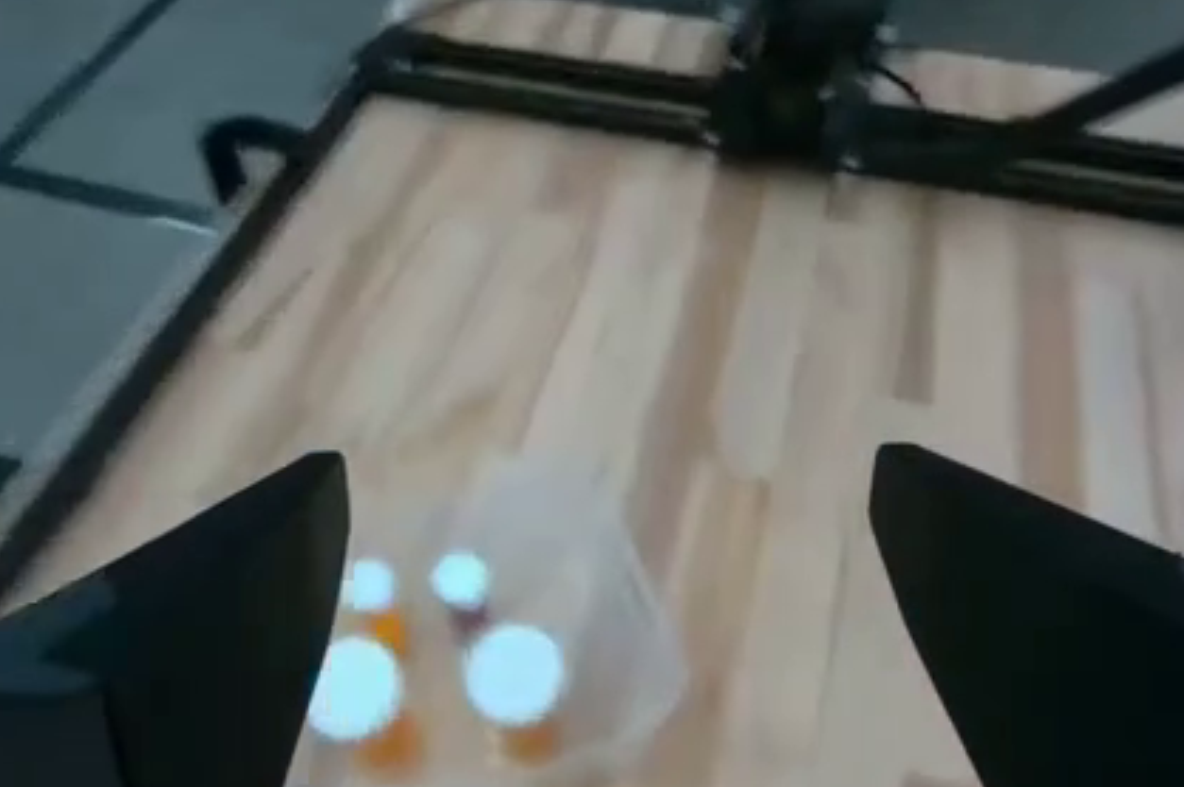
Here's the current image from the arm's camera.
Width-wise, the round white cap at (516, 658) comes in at 5 cm.
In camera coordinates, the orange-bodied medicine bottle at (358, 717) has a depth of 40 cm.
